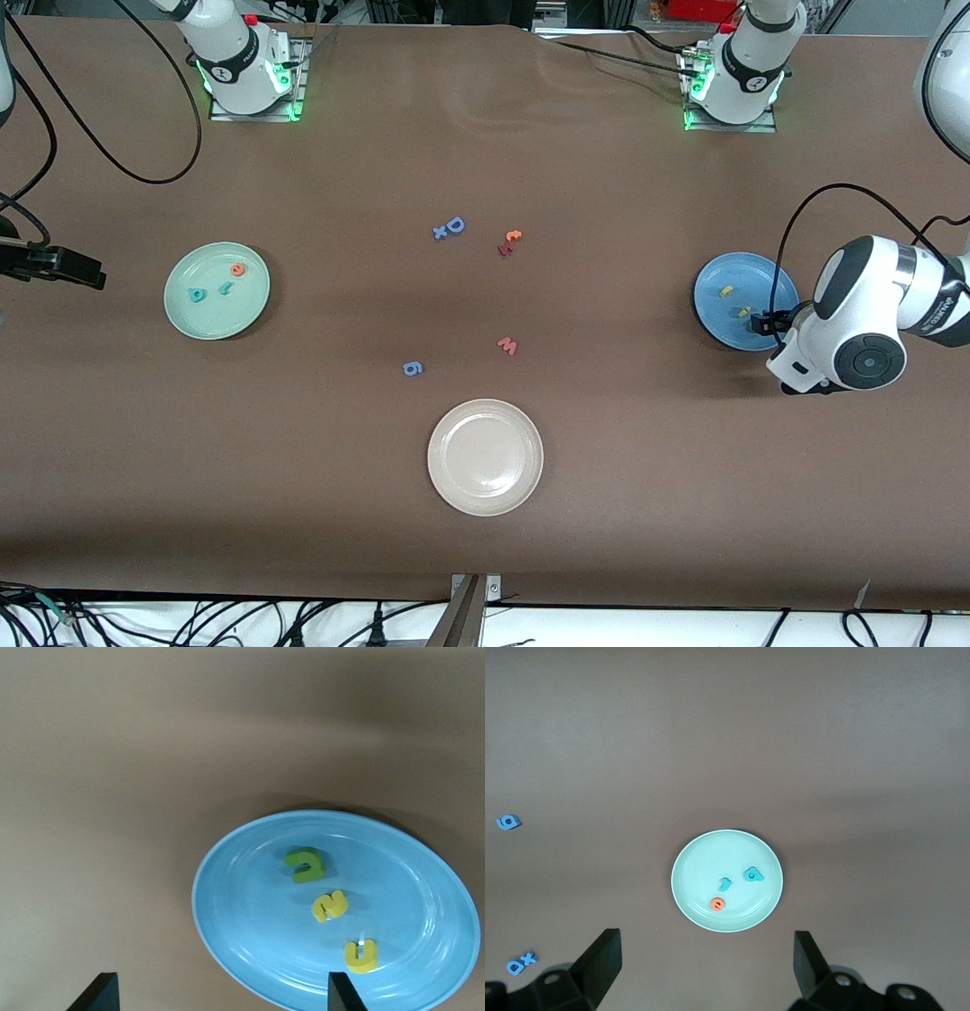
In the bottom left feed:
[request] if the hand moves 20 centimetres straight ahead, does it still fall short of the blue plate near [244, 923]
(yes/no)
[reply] no
